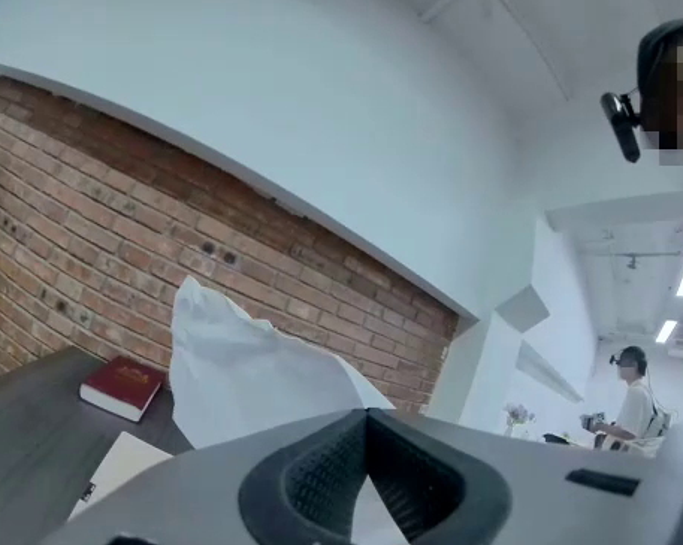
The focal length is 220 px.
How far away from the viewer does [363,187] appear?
2.461 feet

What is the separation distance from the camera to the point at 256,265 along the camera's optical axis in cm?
72.3

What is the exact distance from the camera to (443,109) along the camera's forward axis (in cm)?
98.4

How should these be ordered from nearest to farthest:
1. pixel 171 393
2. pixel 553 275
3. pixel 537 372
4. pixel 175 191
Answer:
pixel 171 393
pixel 175 191
pixel 553 275
pixel 537 372

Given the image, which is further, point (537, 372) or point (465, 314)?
point (537, 372)

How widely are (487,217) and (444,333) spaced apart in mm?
678

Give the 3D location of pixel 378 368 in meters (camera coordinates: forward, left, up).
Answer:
(0.874, -0.152, -0.400)

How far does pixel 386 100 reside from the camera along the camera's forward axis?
826 millimetres

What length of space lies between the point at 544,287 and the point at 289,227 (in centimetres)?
125.5

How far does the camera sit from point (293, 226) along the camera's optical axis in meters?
0.784

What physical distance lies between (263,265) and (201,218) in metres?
0.248

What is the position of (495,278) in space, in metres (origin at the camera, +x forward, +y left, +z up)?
(1.002, -0.786, -0.012)

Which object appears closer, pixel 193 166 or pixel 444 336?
pixel 193 166

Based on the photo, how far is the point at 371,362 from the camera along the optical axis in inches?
33.94

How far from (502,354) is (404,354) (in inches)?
22.88

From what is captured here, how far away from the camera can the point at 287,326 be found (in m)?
0.744

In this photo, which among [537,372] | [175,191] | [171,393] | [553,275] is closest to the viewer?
[171,393]

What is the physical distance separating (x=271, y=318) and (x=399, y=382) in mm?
632

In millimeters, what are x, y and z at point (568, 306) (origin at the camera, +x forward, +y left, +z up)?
(1662, -2369, -280)

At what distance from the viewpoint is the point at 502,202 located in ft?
3.805

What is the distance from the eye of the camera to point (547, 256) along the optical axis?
0.951 m

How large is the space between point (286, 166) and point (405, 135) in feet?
1.744

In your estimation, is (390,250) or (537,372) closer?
(390,250)
